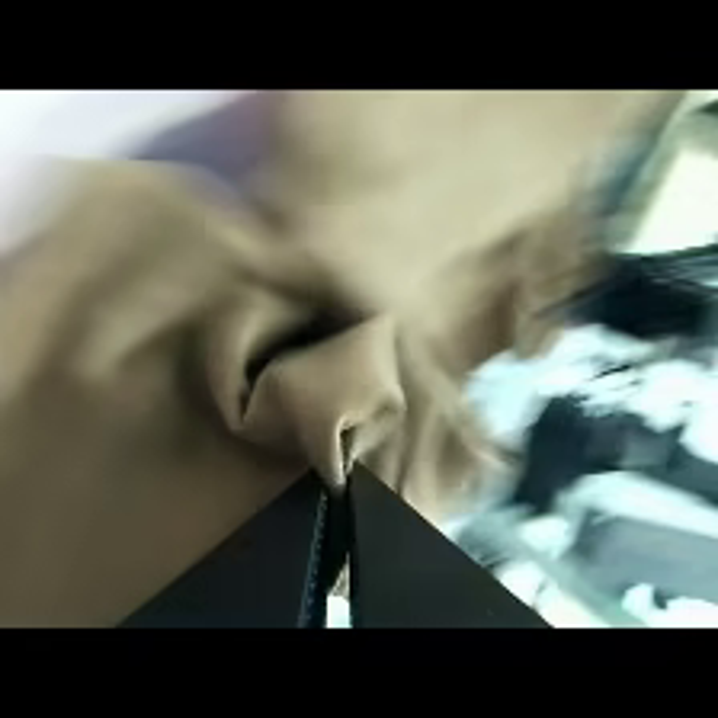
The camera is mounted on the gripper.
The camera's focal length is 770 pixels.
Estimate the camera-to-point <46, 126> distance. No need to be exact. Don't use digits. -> Seventeen centimetres.
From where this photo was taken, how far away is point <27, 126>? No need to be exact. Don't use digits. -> Sixteen centimetres.
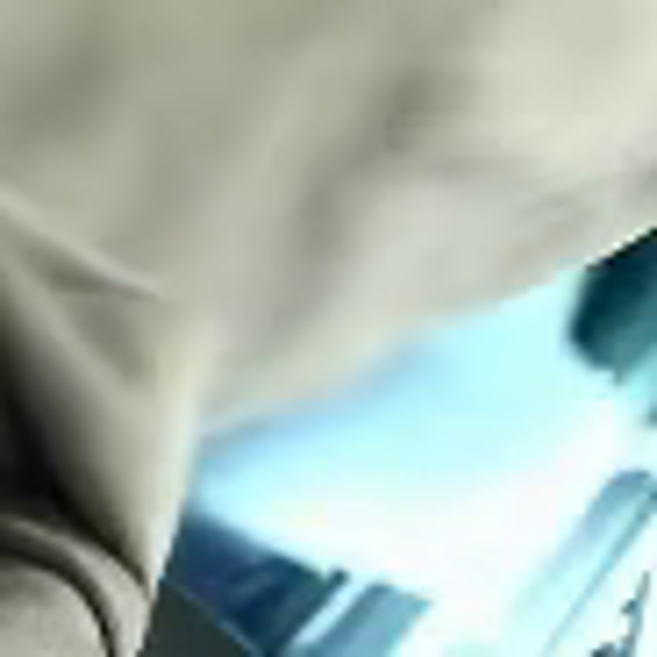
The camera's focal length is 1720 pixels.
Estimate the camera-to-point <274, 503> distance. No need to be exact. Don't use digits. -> Forty-nine centimetres.
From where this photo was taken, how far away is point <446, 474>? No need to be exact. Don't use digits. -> Sixty-one centimetres.
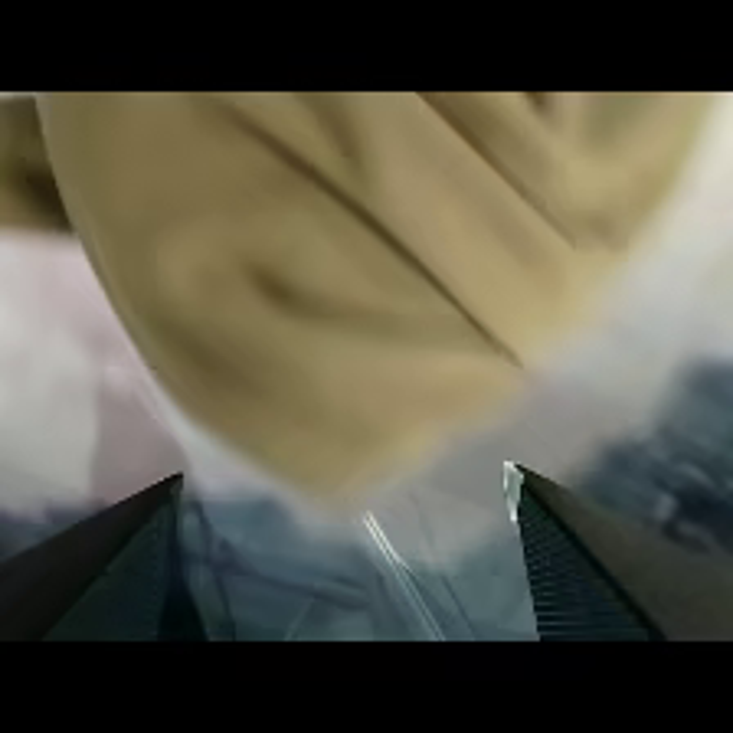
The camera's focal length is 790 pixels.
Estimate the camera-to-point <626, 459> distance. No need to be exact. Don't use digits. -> Thirty-five centimetres.
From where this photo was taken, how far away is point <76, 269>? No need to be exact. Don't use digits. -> Twenty-five centimetres.
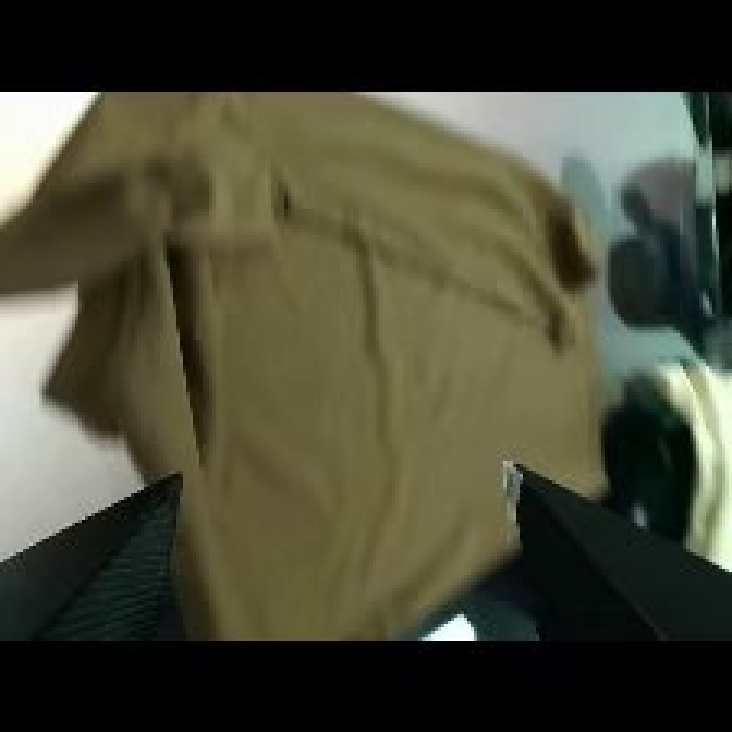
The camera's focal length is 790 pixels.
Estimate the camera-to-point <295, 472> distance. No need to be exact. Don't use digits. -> Forty-five centimetres.
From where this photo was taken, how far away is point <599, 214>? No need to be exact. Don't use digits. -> Eighty-one centimetres.
